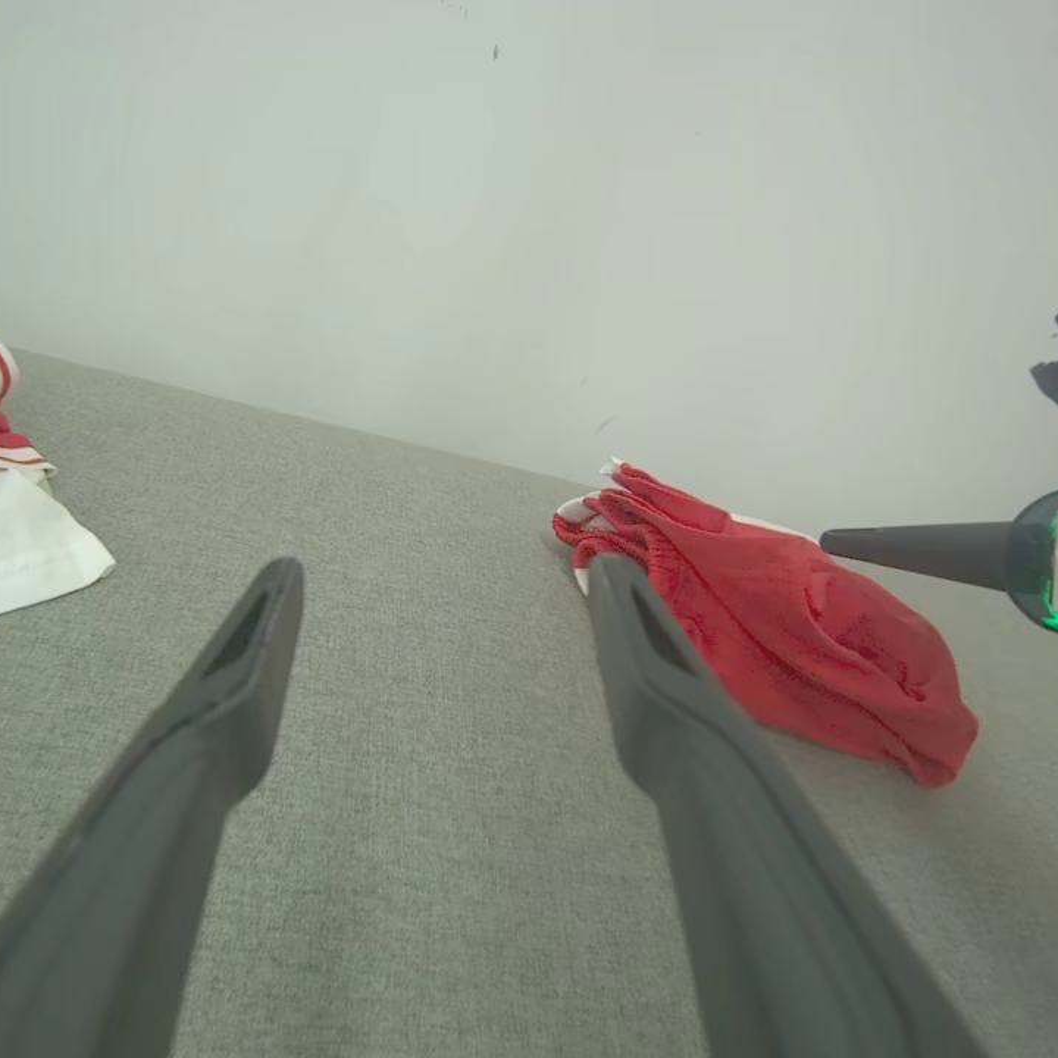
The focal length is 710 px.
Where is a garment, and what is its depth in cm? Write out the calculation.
Pixel: (789, 663)
Opposite edges: (581, 498), (969, 750)
Size in the image = sqrt((969 - 581)^2 + (750 - 498)^2) = 463 px
Real size ≈ 19.3 cm
Distance = focal length * real size / size in the image = 710 * 19.3 / 463 = 29.6 cm
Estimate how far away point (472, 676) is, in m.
0.273
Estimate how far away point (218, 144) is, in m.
0.513
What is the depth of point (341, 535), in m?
0.330
